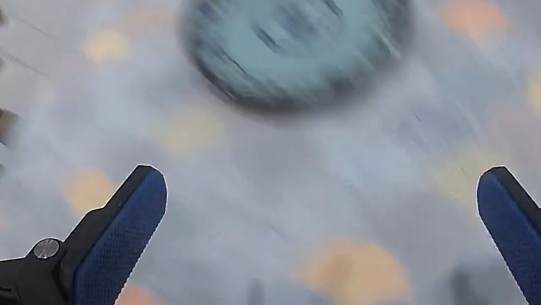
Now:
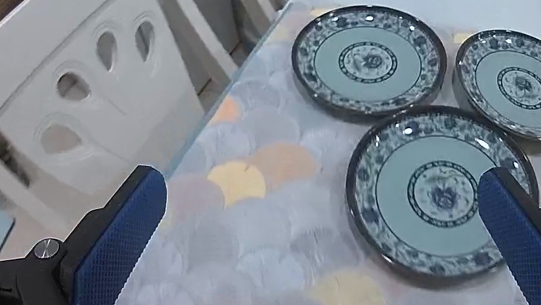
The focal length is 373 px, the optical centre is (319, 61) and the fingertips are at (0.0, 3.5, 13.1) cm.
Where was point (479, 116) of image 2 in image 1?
out of view
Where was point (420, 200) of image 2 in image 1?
[272, 30]
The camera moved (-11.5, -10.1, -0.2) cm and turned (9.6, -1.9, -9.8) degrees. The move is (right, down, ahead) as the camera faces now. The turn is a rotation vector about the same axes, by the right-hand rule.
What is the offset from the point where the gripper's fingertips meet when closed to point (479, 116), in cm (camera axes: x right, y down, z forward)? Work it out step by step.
Match in image 1: out of view, so can't triangulate
Estimated depth: about 34.6 cm
Right of the camera: about 16.0 cm
Down from the camera: about 5.5 cm
From the fingertips = (right, down, depth) - fingertips = (16.0, 5.5, 34.6) - (0.0, 3.5, 13.1) = (16.0, 2.0, 21.5) cm
Would closing now pinch that exact spot? no
